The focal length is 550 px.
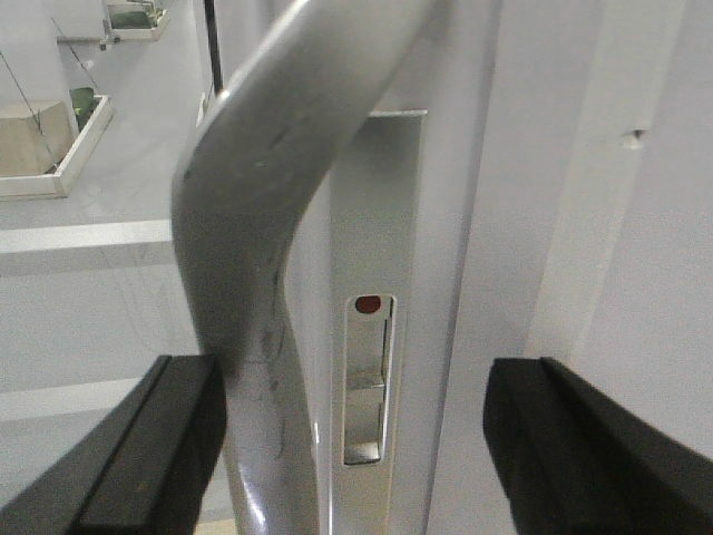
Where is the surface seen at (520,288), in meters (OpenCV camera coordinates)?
(0.060, 0.014, 0.197)

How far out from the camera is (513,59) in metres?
0.169

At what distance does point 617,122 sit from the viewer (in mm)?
160

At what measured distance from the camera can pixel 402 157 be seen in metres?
0.186

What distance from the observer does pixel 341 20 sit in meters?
0.079

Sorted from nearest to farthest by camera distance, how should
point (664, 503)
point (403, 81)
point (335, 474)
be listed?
1. point (664, 503)
2. point (403, 81)
3. point (335, 474)

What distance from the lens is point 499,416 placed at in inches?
3.98

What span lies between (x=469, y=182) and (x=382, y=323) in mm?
65

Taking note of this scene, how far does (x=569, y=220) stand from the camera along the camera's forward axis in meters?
0.177

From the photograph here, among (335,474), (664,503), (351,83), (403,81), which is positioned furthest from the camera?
(335,474)

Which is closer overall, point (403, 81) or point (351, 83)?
point (351, 83)

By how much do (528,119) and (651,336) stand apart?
0.300 ft

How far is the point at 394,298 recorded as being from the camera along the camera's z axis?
0.213 meters

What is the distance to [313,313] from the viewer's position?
220mm

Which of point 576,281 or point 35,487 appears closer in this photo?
point 35,487

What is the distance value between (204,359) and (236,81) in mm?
49

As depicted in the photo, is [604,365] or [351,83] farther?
[604,365]

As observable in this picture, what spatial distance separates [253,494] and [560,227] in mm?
121

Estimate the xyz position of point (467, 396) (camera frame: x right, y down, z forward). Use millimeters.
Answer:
(49, 63, 237)

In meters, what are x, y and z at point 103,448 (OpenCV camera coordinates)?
(-0.034, 0.027, 0.076)

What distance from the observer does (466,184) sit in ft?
0.650

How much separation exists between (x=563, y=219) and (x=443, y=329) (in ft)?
0.235
